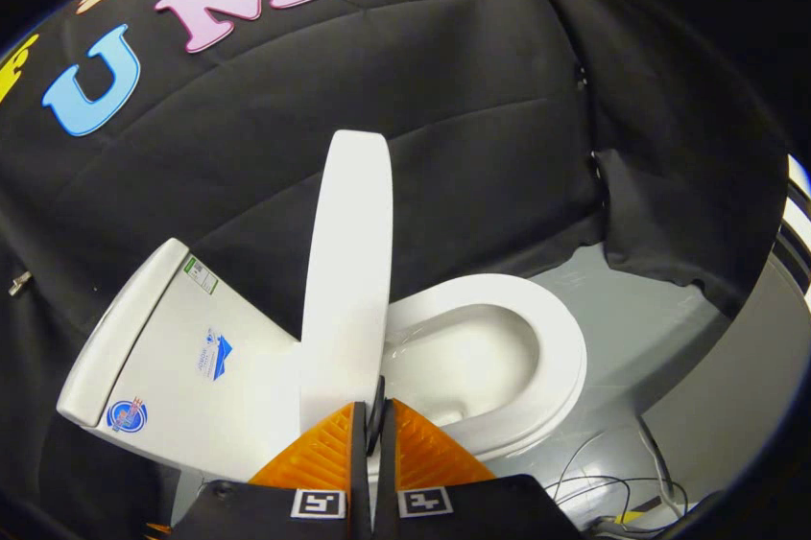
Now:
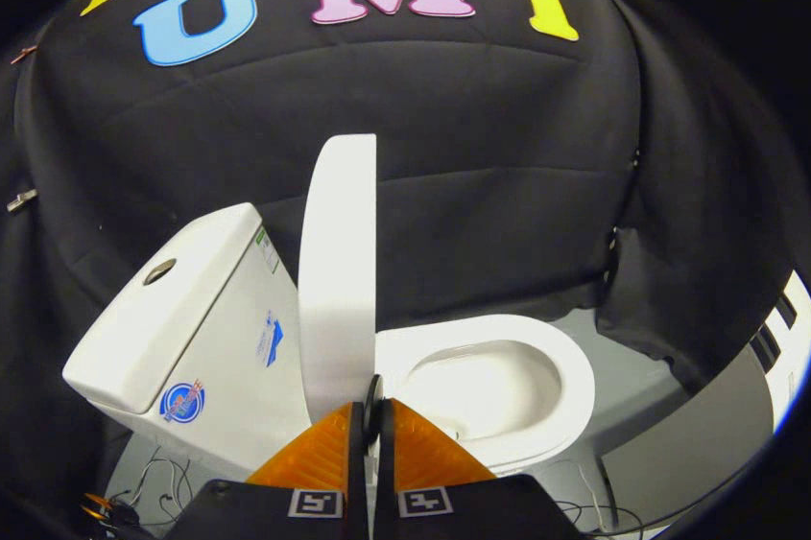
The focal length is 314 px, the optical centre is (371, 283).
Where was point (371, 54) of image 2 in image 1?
[253, 61]
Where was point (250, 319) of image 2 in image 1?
[186, 340]
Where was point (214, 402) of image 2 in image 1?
[157, 414]
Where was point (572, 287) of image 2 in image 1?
[571, 224]
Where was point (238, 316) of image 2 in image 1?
[171, 339]
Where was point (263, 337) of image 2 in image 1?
[204, 353]
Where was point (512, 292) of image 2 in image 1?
[500, 245]
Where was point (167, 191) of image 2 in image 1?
[133, 240]
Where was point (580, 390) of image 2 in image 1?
[565, 353]
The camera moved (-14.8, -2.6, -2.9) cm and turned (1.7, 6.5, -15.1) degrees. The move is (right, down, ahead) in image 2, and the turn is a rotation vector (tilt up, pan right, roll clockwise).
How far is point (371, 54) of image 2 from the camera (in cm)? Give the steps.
Match in image 1: (253, 61)
Lens distortion: too large to triangulate
Depth ≈ 45.9 cm
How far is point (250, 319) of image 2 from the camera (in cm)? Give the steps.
Match in image 1: (186, 340)
Lens distortion: too large to triangulate
Depth ≈ 35.5 cm
